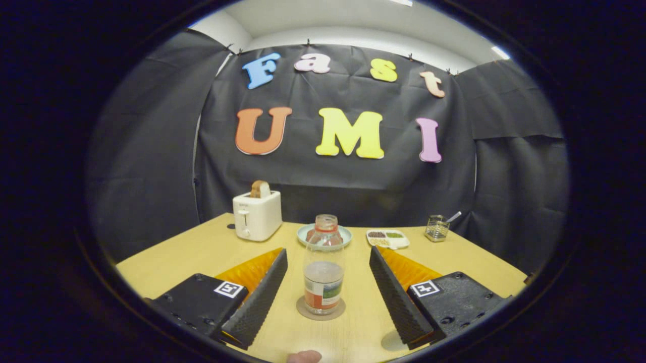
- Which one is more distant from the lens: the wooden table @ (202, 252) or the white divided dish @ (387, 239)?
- the white divided dish
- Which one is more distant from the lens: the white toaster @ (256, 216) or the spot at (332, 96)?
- the spot at (332, 96)
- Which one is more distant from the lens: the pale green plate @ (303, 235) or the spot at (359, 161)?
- the spot at (359, 161)
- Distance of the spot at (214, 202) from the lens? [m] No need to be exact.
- 0.78m
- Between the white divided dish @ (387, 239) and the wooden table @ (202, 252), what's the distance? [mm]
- 609mm
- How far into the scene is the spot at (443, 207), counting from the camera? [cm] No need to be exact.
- 83cm
